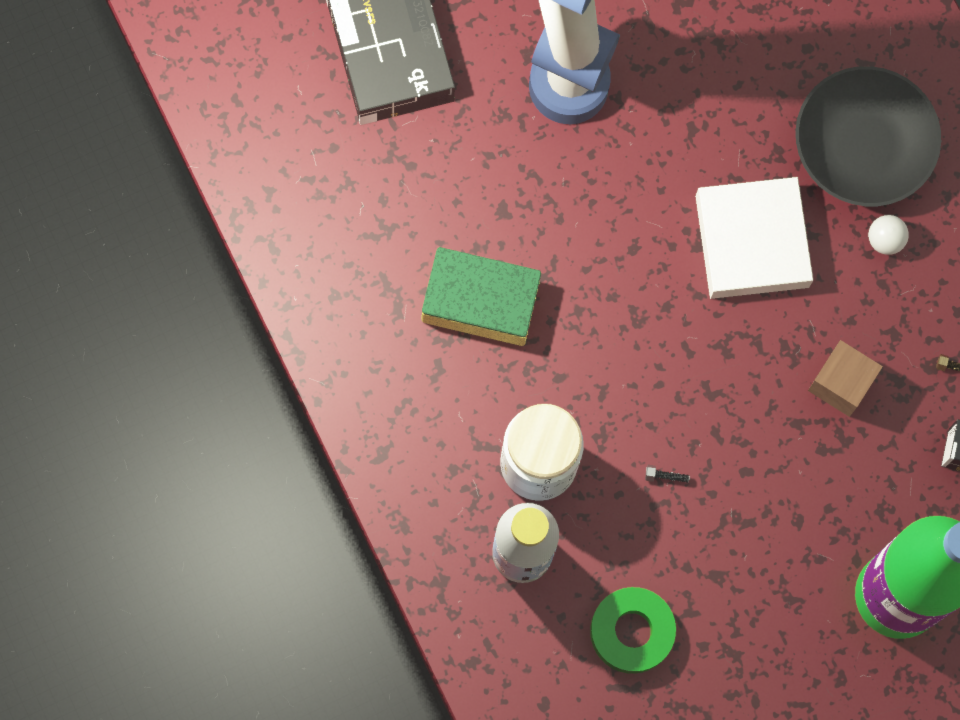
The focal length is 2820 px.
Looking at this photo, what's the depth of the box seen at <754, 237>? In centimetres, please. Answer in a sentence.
Relative to the camera, the box seen at <754, 237> sits at a depth of 247 centimetres.
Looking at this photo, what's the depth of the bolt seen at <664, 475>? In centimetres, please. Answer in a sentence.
Relative to the camera, the bolt seen at <664, 475> sits at a depth of 244 centimetres.
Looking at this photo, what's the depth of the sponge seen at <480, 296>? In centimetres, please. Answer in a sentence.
Relative to the camera, the sponge seen at <480, 296> sits at a depth of 244 centimetres.
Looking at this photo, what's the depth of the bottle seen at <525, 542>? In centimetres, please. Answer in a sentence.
Relative to the camera, the bottle seen at <525, 542> sits at a depth of 229 centimetres.
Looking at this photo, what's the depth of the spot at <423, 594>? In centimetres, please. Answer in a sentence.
Relative to the camera, the spot at <423, 594> sits at a depth of 242 centimetres.
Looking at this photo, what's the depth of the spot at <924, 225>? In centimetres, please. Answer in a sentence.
Relative to the camera, the spot at <924, 225> sits at a depth of 251 centimetres.
